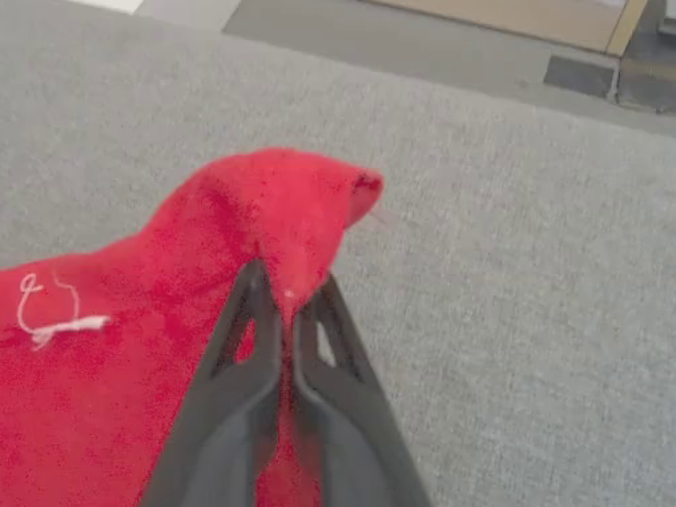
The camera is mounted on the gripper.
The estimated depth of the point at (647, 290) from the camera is 244 millimetres.
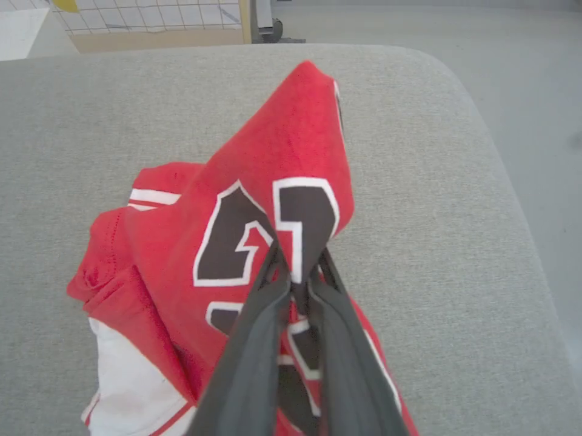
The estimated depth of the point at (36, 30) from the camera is 643 millimetres.
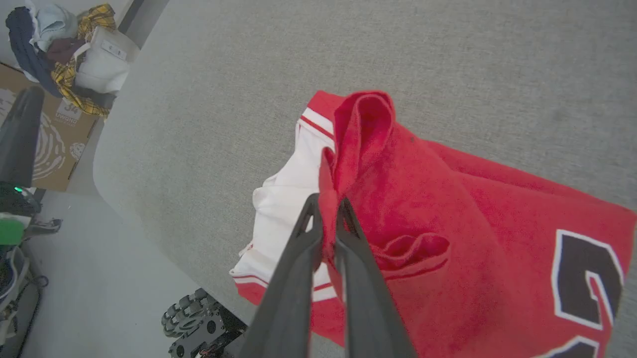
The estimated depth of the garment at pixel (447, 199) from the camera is 139 millimetres.
